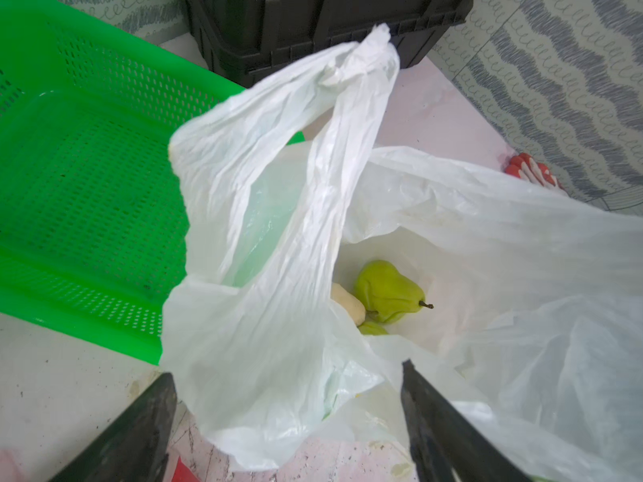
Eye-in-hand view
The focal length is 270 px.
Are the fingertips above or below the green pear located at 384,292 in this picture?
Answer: below
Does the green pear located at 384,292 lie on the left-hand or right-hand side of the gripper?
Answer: right
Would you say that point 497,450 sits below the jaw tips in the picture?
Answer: yes
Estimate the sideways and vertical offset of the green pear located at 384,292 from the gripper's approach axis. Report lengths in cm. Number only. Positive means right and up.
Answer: [11.9, -12.5]
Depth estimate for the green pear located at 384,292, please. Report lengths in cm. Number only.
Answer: 33.8
